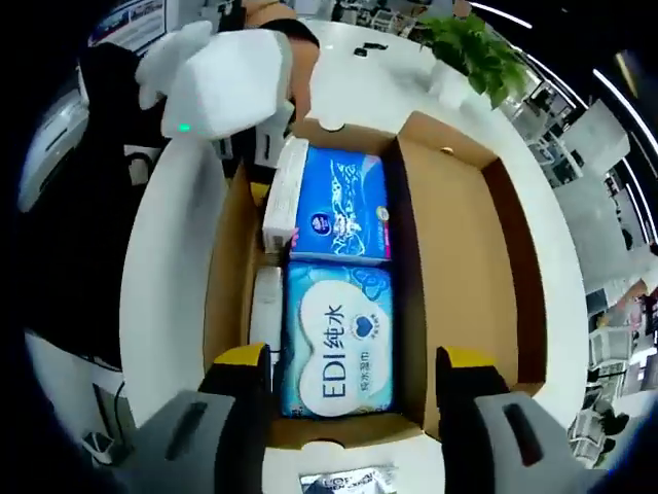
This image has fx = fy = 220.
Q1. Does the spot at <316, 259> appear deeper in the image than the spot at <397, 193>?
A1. nope

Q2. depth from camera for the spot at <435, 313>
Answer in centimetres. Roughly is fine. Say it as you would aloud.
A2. nineteen centimetres

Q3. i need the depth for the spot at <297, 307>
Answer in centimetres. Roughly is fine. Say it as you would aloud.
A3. nineteen centimetres

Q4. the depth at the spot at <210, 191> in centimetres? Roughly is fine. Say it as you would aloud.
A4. twenty-eight centimetres

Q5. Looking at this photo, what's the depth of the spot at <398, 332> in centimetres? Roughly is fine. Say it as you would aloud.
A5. twenty centimetres

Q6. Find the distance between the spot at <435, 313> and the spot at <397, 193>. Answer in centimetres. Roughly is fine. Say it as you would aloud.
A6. fourteen centimetres

